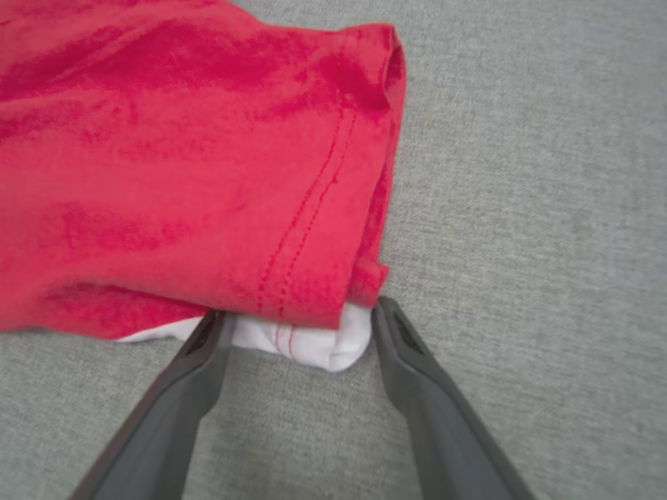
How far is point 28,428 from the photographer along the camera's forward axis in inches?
3.53

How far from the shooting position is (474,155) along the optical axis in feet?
0.389

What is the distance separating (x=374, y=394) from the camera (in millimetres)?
94

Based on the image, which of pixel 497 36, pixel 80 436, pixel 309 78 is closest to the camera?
pixel 80 436

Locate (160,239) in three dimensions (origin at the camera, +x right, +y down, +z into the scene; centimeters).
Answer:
(-5.4, -0.3, 10.3)

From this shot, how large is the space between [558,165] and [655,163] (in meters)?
0.031

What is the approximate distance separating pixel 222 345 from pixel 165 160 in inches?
2.86

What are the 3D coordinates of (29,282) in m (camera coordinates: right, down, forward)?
(-0.098, 0.011, 0.101)

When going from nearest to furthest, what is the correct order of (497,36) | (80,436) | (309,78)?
(80,436) < (309,78) < (497,36)

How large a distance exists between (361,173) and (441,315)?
0.153 feet

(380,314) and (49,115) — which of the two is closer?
(380,314)

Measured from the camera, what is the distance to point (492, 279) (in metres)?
0.100

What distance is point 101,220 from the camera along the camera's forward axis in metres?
0.104

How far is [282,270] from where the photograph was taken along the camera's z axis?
3.40 inches

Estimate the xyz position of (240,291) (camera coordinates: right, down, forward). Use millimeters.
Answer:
(-24, 11, 87)

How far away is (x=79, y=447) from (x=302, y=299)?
0.075m

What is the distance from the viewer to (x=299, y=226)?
0.304 feet

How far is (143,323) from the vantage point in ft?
0.329

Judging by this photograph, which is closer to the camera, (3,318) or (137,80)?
(3,318)

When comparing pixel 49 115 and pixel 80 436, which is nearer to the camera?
pixel 80 436

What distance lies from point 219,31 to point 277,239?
0.291ft

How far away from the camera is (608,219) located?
107mm

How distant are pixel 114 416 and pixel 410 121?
13.3 cm
